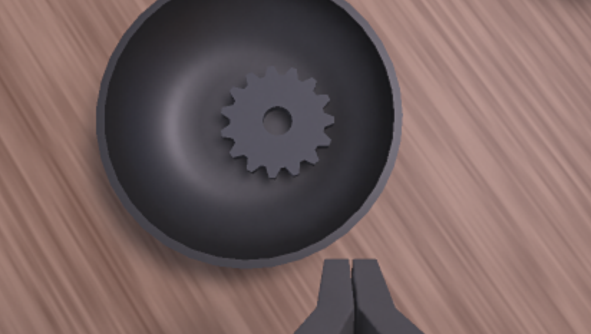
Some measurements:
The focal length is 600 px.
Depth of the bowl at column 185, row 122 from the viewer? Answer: 24.3 centimeters
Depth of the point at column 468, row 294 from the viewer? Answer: 24.1 centimeters
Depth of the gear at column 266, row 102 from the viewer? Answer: 23.6 centimeters
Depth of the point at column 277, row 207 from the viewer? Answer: 23.8 centimeters
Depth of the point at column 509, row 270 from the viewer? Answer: 24.2 centimeters
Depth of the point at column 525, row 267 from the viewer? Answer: 24.2 centimeters
